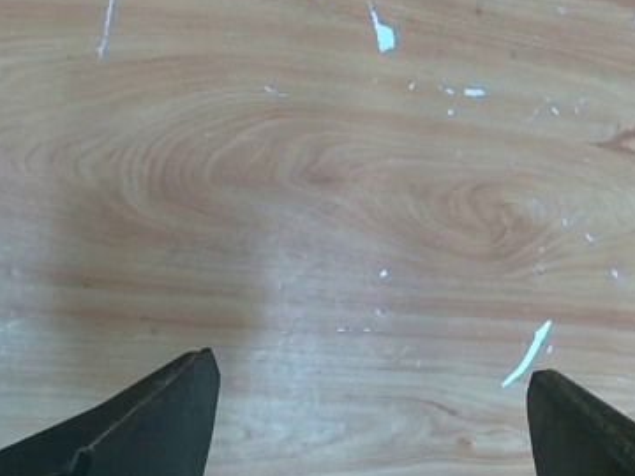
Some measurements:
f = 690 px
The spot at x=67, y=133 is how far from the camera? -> 8.7 in.
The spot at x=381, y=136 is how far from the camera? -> 10.0 in.
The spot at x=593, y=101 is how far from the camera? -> 11.2 in.
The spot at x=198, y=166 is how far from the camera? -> 9.2 in.
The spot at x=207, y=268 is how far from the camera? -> 9.2 in.
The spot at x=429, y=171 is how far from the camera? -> 10.2 in.
